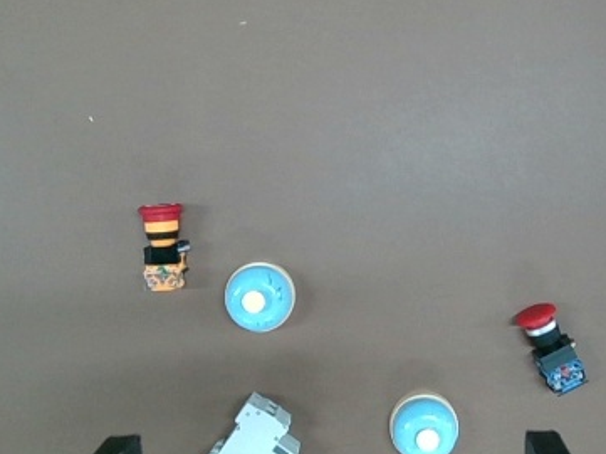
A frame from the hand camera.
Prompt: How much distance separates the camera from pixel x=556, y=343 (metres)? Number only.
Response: 0.571

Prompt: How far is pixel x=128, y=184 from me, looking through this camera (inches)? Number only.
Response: 24.6

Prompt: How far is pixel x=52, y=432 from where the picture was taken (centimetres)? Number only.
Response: 64.1

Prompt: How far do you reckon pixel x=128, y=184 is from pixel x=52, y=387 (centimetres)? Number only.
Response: 20.3

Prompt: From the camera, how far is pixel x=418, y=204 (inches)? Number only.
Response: 23.8

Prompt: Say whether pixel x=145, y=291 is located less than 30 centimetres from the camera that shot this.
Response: no

